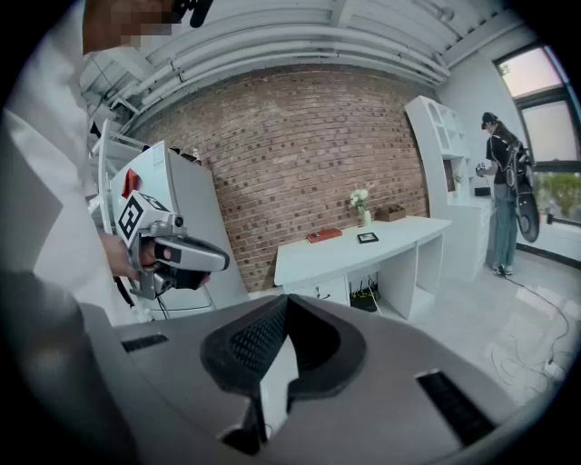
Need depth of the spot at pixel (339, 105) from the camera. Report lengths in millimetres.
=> 991
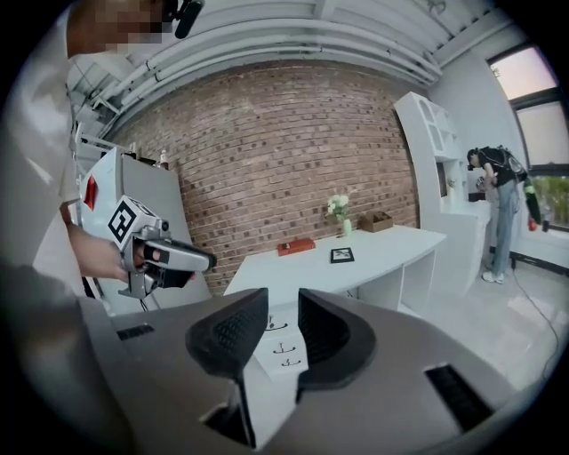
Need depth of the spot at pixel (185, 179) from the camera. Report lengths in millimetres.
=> 913
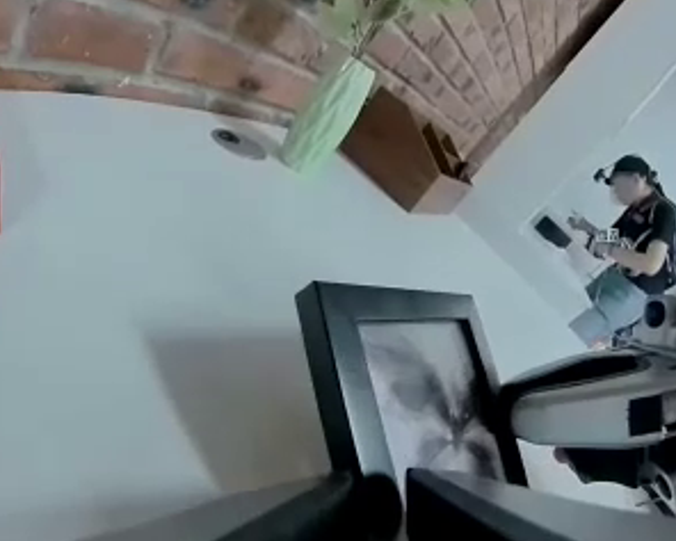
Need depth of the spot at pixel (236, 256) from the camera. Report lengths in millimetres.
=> 213
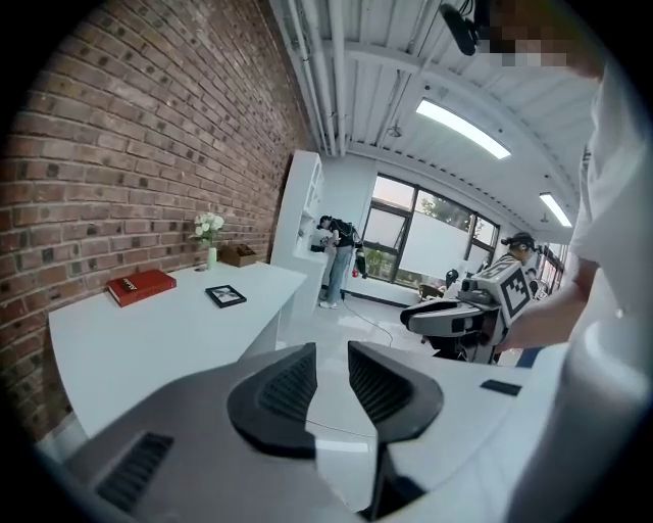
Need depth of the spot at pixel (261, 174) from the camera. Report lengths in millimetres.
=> 1133
